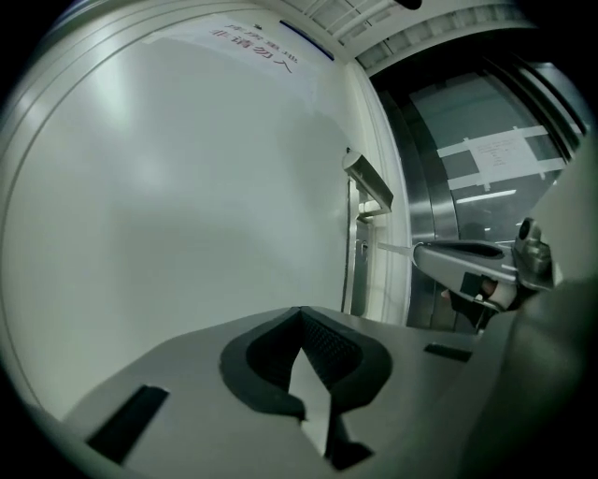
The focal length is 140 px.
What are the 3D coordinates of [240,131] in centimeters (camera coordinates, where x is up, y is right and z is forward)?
(11.3, -6.0, 11.9)

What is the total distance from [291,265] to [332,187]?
13.3cm

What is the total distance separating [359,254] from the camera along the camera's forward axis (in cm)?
21.8

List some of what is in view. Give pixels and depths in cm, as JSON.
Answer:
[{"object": "bare door", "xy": [186, 206], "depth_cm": 9.1}]

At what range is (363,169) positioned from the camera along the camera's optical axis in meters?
0.134

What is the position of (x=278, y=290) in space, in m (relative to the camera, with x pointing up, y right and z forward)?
(-0.051, -0.020, 0.136)

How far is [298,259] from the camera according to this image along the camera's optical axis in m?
0.154

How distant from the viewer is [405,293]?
269 millimetres

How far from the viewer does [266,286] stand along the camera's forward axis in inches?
5.05

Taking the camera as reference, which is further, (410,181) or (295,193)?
(410,181)

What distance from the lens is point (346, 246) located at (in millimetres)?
215

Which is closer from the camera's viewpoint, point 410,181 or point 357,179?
point 357,179

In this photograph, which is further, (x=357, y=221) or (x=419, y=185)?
(x=419, y=185)

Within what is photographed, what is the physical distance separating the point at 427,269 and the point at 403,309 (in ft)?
0.716

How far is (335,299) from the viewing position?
19.0 centimetres

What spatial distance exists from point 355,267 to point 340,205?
10.0cm

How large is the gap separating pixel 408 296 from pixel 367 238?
0.205m

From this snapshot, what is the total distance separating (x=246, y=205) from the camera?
0.122 m
